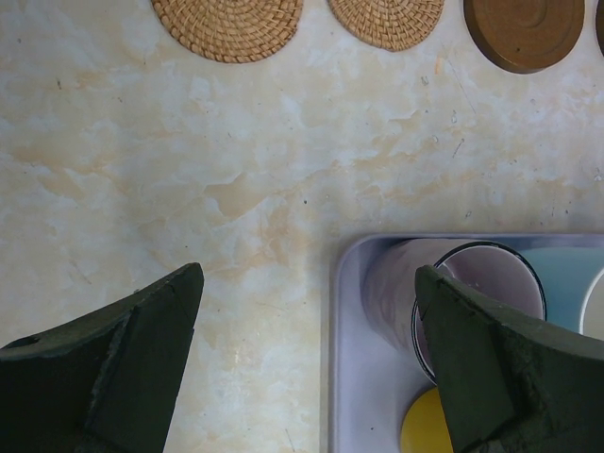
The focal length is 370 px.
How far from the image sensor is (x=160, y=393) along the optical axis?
0.361 feet

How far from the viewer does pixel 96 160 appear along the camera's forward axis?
245 mm

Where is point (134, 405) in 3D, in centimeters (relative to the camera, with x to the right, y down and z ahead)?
(-4.4, 4.6, 9.3)

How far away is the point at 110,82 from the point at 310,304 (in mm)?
209

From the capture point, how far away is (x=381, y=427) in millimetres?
288

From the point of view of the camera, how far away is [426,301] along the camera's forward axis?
0.446 feet

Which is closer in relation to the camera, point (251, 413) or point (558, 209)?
point (251, 413)

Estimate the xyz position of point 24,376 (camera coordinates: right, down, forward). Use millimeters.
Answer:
(-45, 24, 58)

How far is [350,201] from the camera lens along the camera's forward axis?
28.3 cm

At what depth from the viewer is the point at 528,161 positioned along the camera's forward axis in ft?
1.036

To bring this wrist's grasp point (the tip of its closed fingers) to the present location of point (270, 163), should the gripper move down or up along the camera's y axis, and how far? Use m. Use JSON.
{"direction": "up", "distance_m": 0.065}

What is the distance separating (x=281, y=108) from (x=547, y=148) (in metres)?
0.236

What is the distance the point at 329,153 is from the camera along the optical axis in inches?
10.98

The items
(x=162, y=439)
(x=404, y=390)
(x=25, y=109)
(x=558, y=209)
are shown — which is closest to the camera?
(x=162, y=439)

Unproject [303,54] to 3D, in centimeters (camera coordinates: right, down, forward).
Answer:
(-0.3, -12.9, 27.3)

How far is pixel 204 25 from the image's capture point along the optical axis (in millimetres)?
254

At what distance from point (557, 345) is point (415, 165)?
23.9 cm

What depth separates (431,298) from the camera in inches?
5.06

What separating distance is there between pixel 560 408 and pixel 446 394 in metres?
0.056

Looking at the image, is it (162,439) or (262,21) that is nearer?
(162,439)

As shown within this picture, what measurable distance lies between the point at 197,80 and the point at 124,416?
22.8cm

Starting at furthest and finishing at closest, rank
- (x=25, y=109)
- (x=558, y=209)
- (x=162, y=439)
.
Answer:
(x=558, y=209) > (x=25, y=109) > (x=162, y=439)

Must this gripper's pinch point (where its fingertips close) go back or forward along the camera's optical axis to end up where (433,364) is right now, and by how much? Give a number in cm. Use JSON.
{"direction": "back", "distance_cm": 2.2}

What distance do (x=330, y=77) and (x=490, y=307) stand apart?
0.227 metres

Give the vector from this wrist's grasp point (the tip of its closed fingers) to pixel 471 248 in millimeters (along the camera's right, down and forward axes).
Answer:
(93, -7, 59)

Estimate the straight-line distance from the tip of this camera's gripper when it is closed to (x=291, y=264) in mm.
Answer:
126

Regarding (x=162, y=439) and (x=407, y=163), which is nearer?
(x=162, y=439)
